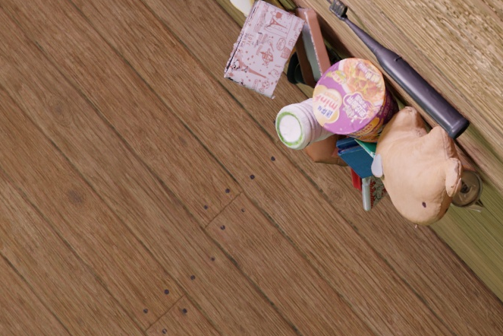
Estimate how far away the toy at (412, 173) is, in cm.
91.3
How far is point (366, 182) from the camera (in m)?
1.408
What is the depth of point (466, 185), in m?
1.136
